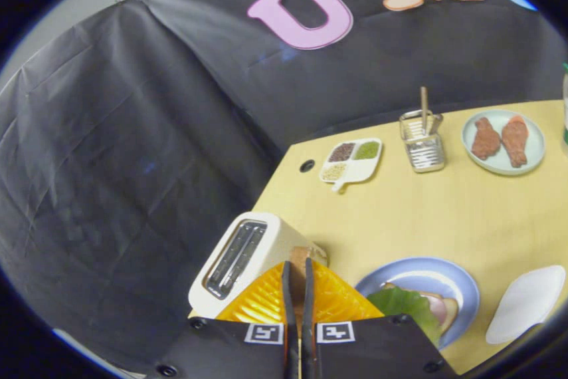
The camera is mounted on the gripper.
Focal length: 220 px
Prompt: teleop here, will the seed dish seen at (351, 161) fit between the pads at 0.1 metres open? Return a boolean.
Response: False

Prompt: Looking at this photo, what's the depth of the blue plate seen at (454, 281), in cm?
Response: 21.9 centimetres from the camera.

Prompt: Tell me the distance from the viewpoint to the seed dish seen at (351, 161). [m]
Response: The camera is 0.550 metres from the seed dish seen at (351, 161).

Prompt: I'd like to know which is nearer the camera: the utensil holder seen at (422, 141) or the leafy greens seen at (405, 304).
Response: The leafy greens.

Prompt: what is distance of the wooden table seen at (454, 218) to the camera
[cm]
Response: I'd estimate 30.8 centimetres.

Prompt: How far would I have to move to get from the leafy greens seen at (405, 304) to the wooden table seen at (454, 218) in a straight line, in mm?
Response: 193 millimetres

